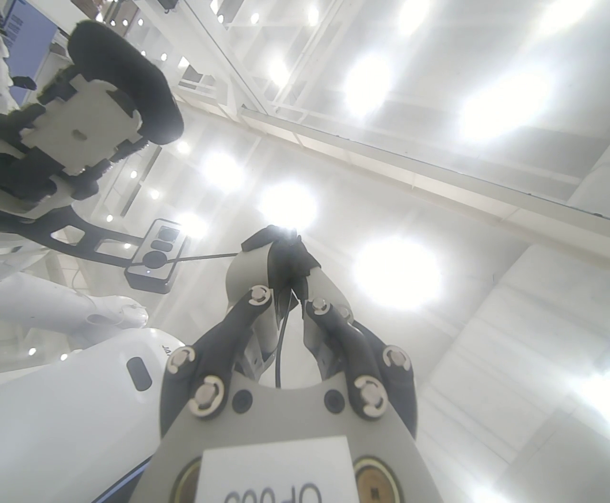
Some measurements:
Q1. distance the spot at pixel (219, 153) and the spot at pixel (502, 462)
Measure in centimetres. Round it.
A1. about 805 centimetres

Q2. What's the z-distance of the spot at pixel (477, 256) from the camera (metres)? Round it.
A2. about 3.81 metres

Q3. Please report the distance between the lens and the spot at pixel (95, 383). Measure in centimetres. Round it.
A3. about 34 centimetres

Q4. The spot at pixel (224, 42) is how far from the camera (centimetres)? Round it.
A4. about 414 centimetres

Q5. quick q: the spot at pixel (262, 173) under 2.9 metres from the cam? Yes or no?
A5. no

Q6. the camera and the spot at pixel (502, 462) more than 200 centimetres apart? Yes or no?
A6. yes

